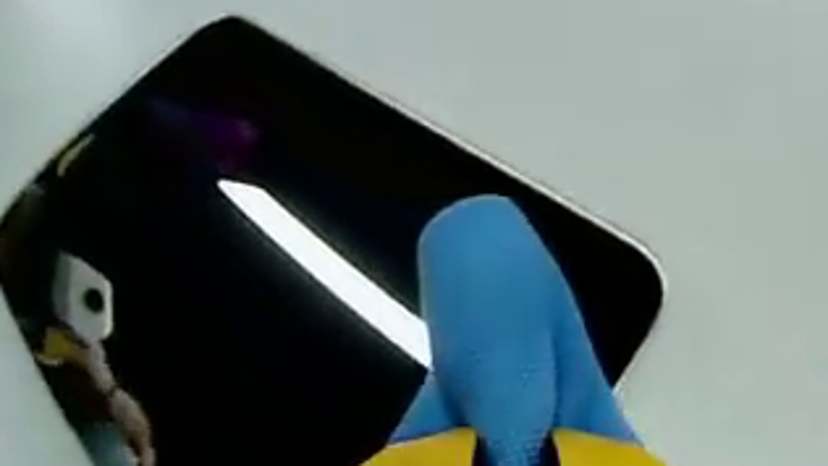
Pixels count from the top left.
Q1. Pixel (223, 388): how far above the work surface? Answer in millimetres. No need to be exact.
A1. Its height is 0 mm.

